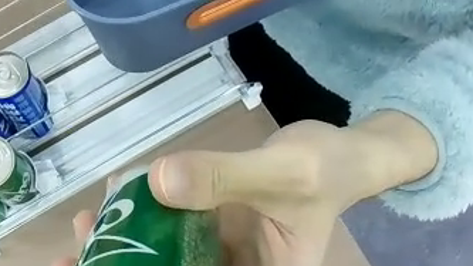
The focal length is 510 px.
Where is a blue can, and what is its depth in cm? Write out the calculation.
Position in the image: (19, 93)
Endpoints: (2, 110), (37, 78)
Apparent size = sqrt((37 - 2)**2 + (110 - 78)**2) = 47 px
True size ~ 4.7 cm
Distance = focal length * true size / apparent size = 510 * 4.7 / 47 = 51.0 cm
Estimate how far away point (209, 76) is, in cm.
61.5
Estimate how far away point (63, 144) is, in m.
0.599
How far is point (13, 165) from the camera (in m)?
0.457
